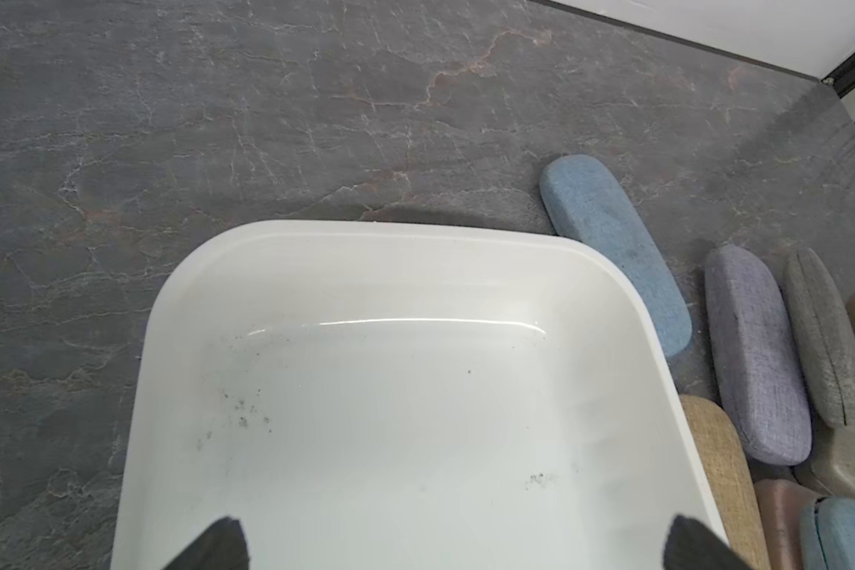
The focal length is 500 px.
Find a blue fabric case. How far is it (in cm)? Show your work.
Location: (585, 201)
Endpoints: (557, 159), (680, 352)
Apparent size = sqrt((680 - 557)**2 + (352 - 159)**2) = 229 px
Physical size ~ 15.7 cm
Depth = focal length * physical size / apparent size = 500 * 15.7 / 229 = 34.3 cm
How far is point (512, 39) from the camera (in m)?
0.488
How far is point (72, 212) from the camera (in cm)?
26.8
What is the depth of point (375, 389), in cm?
27.7
